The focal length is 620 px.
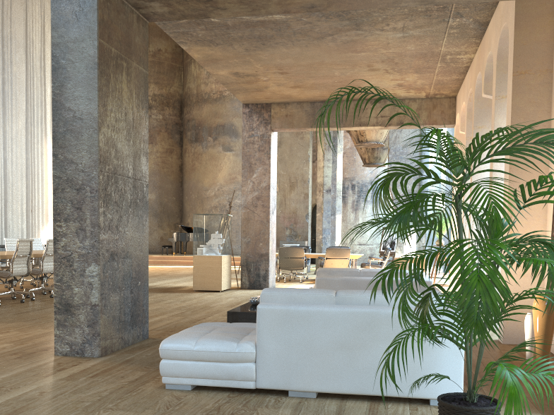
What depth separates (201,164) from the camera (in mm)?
27582

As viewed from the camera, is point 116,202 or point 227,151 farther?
point 227,151

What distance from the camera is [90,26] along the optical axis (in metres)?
5.49

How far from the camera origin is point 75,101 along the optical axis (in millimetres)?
5482

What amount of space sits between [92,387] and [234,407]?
114 centimetres

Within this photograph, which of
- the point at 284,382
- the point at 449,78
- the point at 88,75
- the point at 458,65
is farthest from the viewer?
the point at 449,78

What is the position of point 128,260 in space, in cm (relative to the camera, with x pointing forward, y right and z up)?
(598, -143, -51)

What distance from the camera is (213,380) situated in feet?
13.7

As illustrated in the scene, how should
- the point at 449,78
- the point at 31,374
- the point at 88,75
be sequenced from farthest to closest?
the point at 449,78
the point at 88,75
the point at 31,374

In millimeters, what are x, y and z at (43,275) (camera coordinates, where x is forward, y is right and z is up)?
(12092, -4603, -1340)

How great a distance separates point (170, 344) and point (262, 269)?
8733 mm

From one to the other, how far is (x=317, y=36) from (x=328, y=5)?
2794mm

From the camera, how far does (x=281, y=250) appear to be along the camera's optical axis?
1496 cm

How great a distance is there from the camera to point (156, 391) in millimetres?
4162

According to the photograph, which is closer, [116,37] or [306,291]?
[306,291]

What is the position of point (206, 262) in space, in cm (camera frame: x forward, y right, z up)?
(1220, -139, -108)

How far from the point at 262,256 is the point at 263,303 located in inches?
345

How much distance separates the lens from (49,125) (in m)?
20.4

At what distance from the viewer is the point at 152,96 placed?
2842 cm

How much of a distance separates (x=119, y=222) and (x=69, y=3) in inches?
75.8

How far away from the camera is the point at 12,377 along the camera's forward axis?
14.8 feet

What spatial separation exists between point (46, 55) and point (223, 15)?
15.8 meters

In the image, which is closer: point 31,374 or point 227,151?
point 31,374
